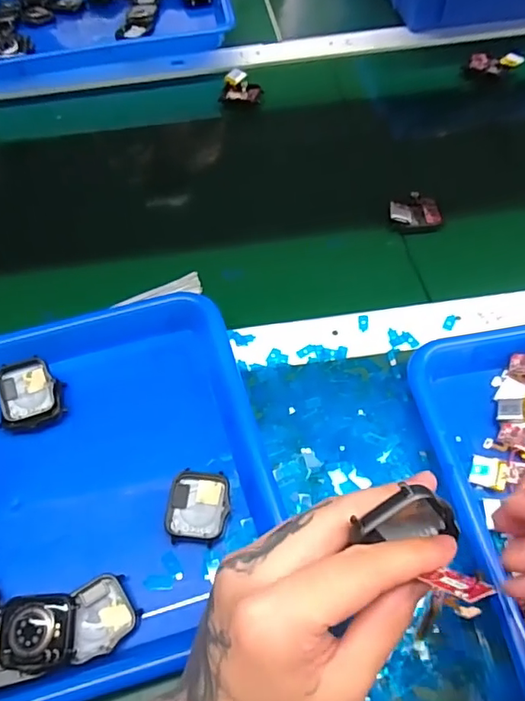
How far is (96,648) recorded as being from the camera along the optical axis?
28.0 centimetres

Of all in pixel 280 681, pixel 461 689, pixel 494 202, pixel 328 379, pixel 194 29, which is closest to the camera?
pixel 280 681

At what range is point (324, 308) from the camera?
112.3cm

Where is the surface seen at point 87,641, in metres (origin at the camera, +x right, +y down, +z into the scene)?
(-0.102, 0.169, 0.285)

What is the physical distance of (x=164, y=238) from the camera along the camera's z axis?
109.8 centimetres

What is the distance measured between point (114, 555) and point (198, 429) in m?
0.10

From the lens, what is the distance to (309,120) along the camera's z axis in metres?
0.97

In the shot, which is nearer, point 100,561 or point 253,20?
point 100,561

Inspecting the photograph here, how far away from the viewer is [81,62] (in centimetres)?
63.3

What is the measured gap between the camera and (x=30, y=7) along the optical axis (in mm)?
694

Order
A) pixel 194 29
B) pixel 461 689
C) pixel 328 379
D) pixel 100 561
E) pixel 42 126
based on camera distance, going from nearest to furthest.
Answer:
pixel 461 689 < pixel 100 561 < pixel 328 379 < pixel 42 126 < pixel 194 29

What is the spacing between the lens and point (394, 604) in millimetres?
198

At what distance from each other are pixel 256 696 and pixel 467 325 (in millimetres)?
320

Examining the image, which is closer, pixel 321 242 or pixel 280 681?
pixel 280 681

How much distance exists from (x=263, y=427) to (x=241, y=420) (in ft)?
0.09

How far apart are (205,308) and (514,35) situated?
589 millimetres

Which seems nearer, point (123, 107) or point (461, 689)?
point (461, 689)

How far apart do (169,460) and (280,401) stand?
90mm

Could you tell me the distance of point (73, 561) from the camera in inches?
12.45

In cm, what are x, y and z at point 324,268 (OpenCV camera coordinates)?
(13.0, -16.9, 109.8)

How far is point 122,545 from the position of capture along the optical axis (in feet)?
1.06

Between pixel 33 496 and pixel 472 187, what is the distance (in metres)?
1.42

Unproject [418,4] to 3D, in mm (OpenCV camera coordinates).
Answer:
(182, -402, 637)
